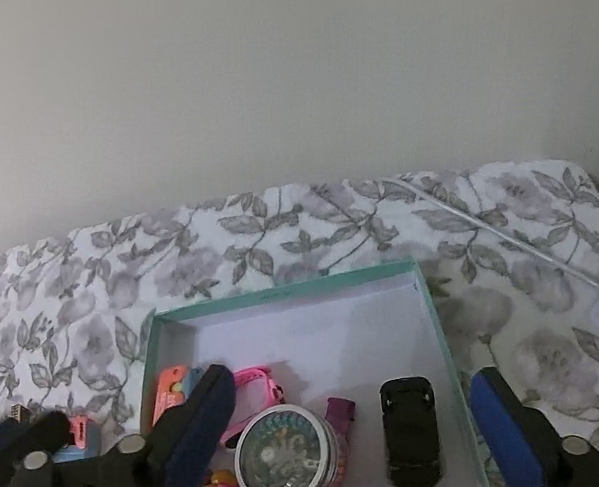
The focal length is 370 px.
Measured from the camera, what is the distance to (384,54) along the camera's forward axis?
1.071 feet

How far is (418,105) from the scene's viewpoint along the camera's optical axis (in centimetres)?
36.0

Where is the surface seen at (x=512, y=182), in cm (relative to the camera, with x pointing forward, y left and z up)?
(35.2, -22.9, 7.1)

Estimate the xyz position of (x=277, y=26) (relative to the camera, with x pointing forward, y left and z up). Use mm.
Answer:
(317, 27, 212)

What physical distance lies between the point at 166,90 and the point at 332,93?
0.183m

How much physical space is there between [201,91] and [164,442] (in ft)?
1.213

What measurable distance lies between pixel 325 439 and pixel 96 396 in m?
0.245

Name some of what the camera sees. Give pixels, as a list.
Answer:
- teal-rimmed box (433, 303)

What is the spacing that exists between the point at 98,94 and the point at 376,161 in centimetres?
34.3

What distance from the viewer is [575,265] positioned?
0.267 m

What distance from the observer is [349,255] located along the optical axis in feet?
1.105

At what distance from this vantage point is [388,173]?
414 millimetres

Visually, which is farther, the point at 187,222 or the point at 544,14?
the point at 187,222

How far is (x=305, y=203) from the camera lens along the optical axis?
1.297ft

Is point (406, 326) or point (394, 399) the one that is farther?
point (406, 326)

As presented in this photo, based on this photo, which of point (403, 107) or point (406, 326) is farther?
point (403, 107)

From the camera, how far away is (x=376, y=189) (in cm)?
38.7

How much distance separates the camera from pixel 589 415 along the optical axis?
184 millimetres
